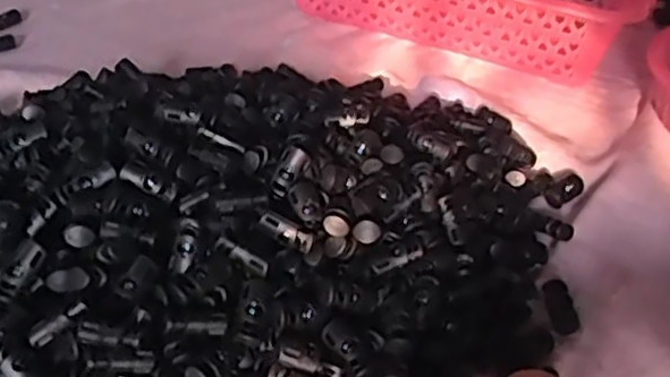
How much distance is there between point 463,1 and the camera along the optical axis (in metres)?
0.54

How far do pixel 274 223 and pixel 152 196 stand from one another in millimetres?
59

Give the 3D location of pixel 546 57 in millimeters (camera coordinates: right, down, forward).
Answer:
(162, -100, 545)

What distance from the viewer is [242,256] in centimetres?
32.6

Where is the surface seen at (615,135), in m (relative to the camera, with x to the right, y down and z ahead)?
(0.200, -0.038, 0.510)

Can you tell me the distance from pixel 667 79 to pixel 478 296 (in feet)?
0.75

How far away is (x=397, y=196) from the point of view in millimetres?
367

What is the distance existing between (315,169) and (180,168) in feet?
0.21

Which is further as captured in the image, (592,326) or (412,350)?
(592,326)

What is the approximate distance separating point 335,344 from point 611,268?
0.565 feet

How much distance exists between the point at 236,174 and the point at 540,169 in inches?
8.28

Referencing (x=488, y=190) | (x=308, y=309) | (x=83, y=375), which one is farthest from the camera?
(x=488, y=190)

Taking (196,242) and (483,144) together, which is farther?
(483,144)

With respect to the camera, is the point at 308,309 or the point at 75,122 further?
the point at 75,122

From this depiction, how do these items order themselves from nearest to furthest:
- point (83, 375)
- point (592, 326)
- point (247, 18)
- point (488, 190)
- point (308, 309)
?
point (83, 375) → point (308, 309) → point (592, 326) → point (488, 190) → point (247, 18)

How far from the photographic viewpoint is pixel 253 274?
32.4cm

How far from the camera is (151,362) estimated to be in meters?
0.29

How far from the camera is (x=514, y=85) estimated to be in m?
0.56

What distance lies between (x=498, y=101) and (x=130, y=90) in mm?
262

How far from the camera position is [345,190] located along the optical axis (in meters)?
0.37

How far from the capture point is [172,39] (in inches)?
22.67

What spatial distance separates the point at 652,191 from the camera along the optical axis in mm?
444

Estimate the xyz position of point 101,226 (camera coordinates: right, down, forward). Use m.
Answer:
(-0.103, 0.017, 0.328)
